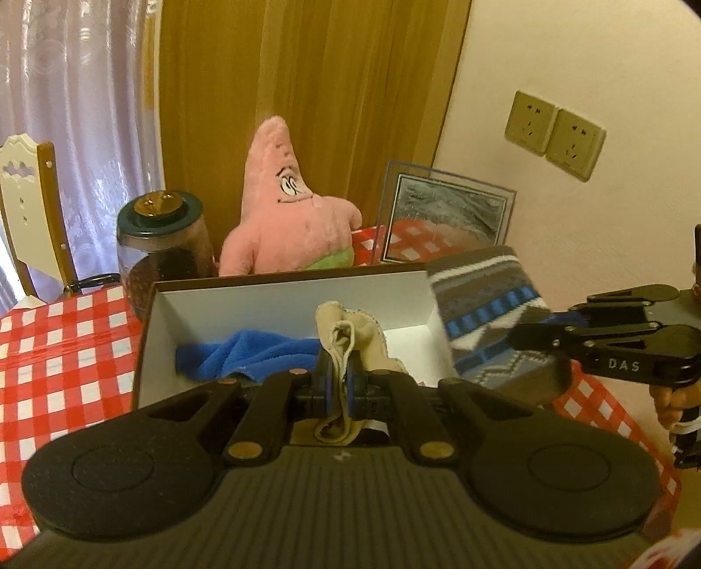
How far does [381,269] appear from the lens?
1.184 feet

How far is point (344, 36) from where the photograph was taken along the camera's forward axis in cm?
37.3

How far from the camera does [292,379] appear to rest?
9.7 cm

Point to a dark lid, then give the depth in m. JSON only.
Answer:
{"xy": [188, 210], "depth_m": 0.334}

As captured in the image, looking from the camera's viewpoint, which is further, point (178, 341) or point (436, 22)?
point (436, 22)

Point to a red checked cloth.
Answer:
(57,350)

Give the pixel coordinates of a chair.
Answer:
(26, 210)

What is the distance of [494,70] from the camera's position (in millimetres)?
444

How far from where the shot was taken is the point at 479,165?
0.543 metres

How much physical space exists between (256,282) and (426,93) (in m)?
0.455

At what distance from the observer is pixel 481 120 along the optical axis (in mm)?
508

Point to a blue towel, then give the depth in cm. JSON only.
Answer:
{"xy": [246, 355], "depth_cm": 32.3}

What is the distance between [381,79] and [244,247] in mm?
342

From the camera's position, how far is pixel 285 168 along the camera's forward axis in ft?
1.349

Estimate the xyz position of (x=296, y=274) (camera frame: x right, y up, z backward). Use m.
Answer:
(-0.046, 0.003, -0.331)

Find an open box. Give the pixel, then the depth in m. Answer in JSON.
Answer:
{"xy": [272, 301], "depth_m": 0.343}

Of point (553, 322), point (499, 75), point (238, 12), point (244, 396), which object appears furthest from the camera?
point (499, 75)

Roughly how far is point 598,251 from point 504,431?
1.590ft

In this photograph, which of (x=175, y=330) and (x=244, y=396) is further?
(x=175, y=330)

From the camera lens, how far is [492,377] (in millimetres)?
210

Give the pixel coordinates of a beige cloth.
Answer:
(345,345)

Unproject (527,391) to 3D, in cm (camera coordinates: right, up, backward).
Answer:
(13.2, -8.2, -19.5)

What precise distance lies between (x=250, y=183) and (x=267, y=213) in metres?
0.057
